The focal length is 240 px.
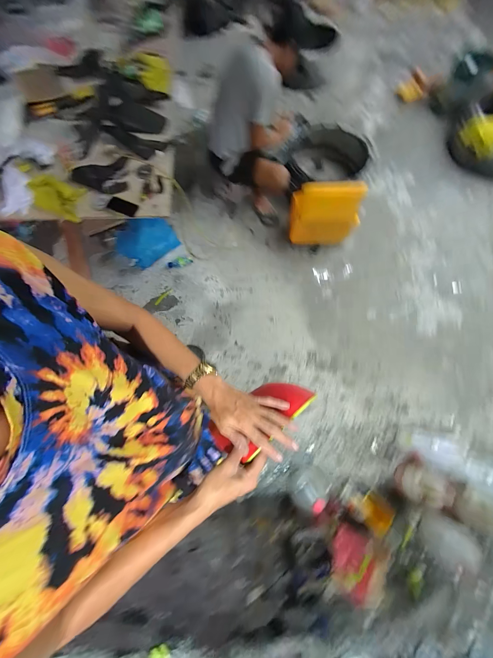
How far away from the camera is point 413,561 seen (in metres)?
1.156

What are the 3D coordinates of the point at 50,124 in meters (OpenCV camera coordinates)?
(-1.101, -1.148, 1.359)

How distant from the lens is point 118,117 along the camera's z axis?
4.587ft

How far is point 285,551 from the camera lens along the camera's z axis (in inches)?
45.48

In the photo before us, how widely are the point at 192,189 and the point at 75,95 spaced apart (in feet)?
2.525

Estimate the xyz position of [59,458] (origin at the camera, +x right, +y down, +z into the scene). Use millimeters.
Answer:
(-164, 113, 212)

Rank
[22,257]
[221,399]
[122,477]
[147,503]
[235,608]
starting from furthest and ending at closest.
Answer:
1. [235,608]
2. [221,399]
3. [147,503]
4. [122,477]
5. [22,257]

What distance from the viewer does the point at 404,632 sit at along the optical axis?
57.9cm

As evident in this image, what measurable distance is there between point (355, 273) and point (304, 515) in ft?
5.024

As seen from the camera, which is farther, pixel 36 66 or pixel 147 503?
pixel 36 66

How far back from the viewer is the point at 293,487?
121.0 cm

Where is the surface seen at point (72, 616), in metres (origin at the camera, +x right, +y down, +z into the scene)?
(-0.206, 0.340, 0.287)

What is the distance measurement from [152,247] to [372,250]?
1.526 metres

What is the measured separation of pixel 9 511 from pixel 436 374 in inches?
78.26

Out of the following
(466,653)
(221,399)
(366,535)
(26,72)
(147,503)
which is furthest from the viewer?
(26,72)

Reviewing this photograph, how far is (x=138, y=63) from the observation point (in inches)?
54.44

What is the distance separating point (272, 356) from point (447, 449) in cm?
96.0

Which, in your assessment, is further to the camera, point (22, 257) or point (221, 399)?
point (221, 399)

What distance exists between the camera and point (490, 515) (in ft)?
3.422

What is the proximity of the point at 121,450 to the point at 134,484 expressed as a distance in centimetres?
4.9

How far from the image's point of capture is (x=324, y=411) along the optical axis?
4.458ft

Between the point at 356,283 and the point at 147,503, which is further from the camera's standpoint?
the point at 356,283

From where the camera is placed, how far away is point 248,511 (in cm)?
124.7
